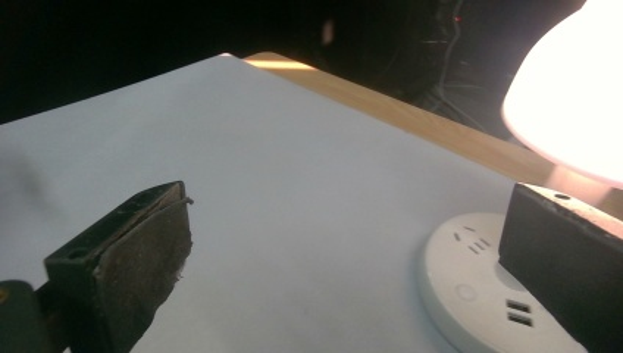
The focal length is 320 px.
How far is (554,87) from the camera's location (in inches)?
5.00

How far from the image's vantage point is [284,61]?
2.023 feet

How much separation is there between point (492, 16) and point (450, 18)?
0.212 meters

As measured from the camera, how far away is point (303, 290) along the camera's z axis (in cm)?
23.9

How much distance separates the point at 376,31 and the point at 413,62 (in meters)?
0.304

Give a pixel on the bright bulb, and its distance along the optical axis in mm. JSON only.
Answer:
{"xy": [573, 94], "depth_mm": 122}

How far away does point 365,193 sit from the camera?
0.315 meters

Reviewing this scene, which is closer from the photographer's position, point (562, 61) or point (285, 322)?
point (562, 61)

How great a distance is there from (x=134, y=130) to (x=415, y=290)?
0.378 m

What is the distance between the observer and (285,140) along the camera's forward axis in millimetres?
385

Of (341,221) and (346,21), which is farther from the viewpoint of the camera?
(346,21)

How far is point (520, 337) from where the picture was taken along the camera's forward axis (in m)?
0.183

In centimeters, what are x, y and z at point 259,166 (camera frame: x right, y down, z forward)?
(-5.6, -1.0, 34.9)

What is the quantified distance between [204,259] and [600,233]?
0.828 feet

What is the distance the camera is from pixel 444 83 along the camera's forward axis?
1760 millimetres

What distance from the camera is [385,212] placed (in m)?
0.296

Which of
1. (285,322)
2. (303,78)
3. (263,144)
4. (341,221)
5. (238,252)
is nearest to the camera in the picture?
(285,322)

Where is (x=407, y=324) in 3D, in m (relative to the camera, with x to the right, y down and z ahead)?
(0.067, 0.102, 0.219)
